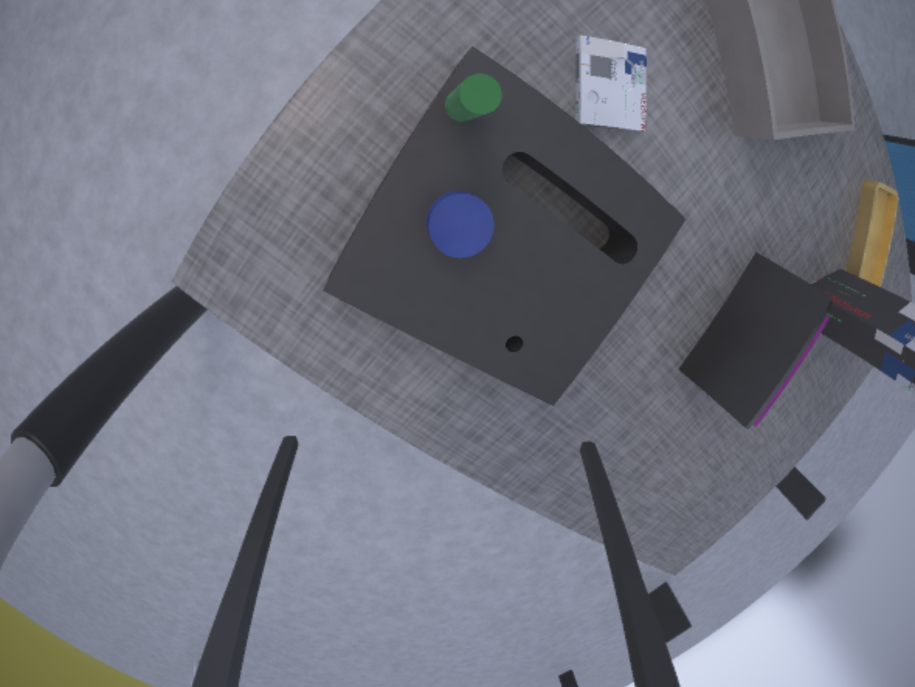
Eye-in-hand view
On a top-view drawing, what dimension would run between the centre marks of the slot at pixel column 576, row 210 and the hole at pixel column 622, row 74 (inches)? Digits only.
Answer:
5
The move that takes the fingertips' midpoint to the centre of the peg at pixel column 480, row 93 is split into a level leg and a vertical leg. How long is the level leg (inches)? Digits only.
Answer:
5
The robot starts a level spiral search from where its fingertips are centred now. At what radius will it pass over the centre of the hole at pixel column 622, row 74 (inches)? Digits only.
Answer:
9
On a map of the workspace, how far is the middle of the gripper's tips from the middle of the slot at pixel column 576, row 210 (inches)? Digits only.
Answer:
5
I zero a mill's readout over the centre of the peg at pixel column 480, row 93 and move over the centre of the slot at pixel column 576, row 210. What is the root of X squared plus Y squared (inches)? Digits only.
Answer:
4
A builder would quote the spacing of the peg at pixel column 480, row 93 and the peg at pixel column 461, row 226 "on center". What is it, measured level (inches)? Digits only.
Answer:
3
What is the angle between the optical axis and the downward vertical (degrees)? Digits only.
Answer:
27
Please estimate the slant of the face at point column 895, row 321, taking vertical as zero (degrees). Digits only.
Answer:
0
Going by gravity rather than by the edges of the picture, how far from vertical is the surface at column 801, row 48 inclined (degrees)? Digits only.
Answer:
89
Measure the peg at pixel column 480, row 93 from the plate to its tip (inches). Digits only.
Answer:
2
